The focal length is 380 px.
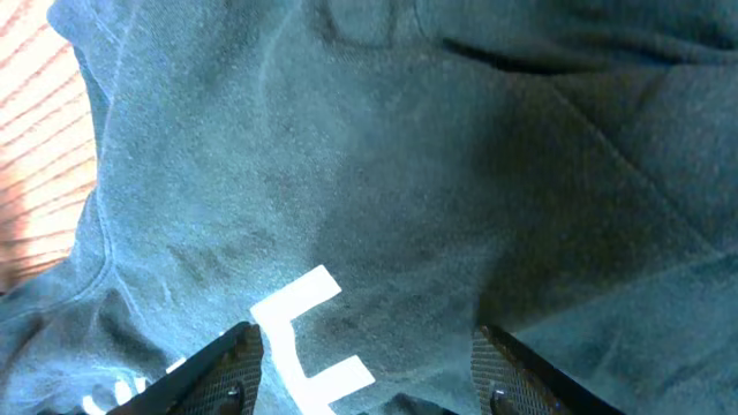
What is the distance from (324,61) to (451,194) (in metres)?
0.05

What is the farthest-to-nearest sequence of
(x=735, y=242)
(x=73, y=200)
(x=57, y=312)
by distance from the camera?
(x=57, y=312) > (x=73, y=200) > (x=735, y=242)

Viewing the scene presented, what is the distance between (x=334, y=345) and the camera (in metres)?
0.13

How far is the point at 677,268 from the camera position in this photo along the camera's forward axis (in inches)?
3.61

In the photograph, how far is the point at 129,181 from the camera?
0.15 meters

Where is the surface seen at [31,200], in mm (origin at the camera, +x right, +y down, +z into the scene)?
(-169, -3, 188)

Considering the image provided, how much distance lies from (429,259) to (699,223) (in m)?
0.07

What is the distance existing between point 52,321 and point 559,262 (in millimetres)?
256

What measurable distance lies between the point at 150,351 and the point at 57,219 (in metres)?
0.08

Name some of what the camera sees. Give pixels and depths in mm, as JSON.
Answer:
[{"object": "fabric", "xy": [403, 150], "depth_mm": 107}]

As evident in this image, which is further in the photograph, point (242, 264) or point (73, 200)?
point (73, 200)

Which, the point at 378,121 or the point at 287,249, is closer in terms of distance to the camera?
the point at 378,121

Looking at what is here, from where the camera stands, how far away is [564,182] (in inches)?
3.76

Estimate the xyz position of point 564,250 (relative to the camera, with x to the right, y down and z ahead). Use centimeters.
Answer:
(5.2, 1.2, 9.8)

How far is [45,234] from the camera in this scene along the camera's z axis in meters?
0.20

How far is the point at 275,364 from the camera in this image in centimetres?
14.3

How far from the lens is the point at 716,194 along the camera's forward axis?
3.37 inches

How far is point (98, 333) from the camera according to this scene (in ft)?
0.61
